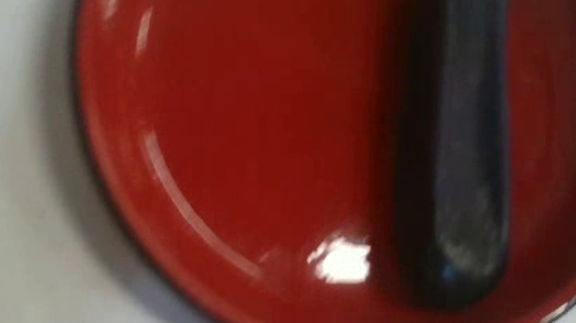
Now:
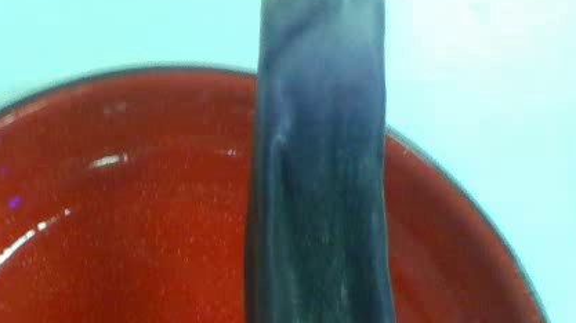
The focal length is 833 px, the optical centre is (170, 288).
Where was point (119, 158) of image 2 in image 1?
out of view
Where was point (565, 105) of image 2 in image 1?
out of view
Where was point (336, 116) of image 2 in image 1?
out of view
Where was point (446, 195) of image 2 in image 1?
out of view
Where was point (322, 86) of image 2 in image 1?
out of view
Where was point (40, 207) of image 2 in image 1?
out of view
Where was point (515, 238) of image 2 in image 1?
out of view
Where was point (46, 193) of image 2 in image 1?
out of view
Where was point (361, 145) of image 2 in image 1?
out of view
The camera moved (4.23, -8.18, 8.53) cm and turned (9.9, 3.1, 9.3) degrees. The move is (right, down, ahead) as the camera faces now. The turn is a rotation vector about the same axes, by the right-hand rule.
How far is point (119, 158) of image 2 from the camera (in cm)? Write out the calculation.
Match in image 1: out of view, so can't triangulate
Depth: about 30.8 cm
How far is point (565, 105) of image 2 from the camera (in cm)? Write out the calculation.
Match in image 1: out of view, so can't triangulate
Depth: about 35.4 cm
